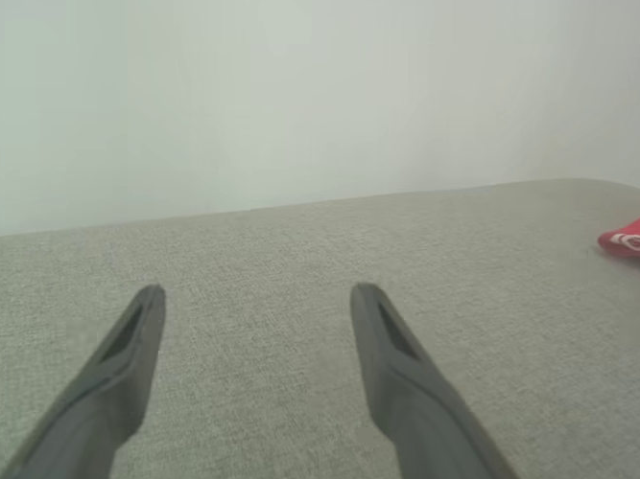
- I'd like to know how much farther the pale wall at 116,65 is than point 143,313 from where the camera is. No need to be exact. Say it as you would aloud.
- three hundred twenty-six millimetres
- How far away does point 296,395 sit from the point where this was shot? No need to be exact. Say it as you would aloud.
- one hundred seventy-five millimetres
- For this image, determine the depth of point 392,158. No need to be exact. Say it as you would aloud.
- six hundred twenty-eight millimetres
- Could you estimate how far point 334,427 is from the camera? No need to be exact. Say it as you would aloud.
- one hundred sixty-five millimetres
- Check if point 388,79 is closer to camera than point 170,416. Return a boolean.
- false
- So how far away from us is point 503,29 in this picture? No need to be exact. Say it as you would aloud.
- six hundred thirty-seven millimetres
